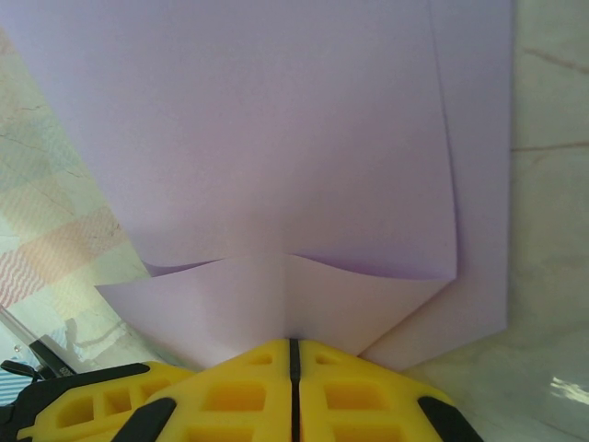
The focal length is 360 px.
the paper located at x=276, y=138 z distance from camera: 6.5 centimetres
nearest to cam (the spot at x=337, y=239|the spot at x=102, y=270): the spot at x=337, y=239
